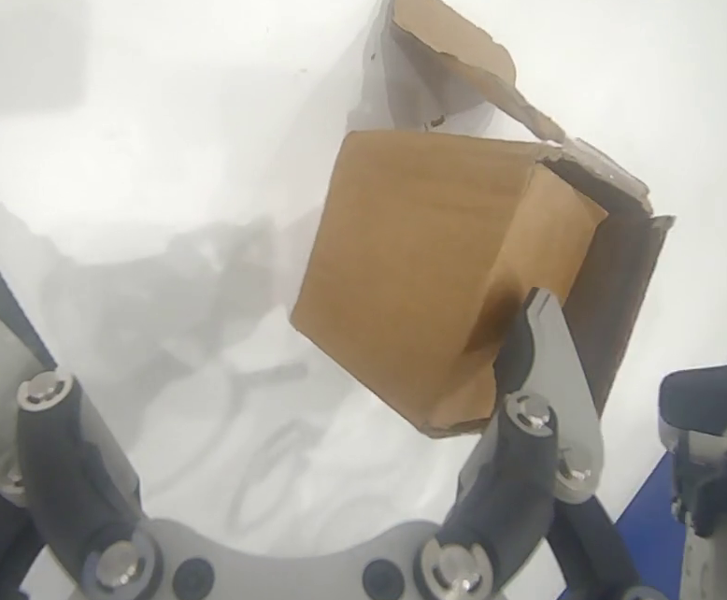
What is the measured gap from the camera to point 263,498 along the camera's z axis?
0.694 ft

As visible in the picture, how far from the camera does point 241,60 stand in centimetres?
13.9

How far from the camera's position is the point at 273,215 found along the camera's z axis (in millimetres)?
165

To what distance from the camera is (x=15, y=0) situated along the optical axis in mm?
98

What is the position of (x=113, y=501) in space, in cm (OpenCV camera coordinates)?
(-4.0, 3.3, 6.8)

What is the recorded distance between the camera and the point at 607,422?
1.384 feet

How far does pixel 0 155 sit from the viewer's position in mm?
108

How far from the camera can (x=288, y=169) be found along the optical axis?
0.163 metres

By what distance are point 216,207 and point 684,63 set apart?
1.090 ft

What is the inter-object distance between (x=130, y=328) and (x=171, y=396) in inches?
1.33

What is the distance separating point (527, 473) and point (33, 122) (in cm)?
14.7

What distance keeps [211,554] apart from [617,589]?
66mm

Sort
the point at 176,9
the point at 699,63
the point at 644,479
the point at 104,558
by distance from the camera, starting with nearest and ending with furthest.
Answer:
the point at 104,558 < the point at 176,9 < the point at 699,63 < the point at 644,479

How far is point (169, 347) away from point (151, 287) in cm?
2.5

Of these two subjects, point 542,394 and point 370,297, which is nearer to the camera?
point 542,394

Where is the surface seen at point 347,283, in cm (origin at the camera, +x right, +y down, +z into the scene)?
(-0.6, -0.6, 16.6)

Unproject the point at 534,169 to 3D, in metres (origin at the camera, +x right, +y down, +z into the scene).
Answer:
(0.045, -0.034, 0.122)

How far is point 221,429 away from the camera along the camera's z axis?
0.604ft

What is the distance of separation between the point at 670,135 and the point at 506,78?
199 mm

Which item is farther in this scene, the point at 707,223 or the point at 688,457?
the point at 707,223

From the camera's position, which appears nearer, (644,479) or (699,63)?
(699,63)

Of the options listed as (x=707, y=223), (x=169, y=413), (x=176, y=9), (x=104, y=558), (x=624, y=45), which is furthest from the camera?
(x=707, y=223)

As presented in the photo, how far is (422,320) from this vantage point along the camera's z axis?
0.142m
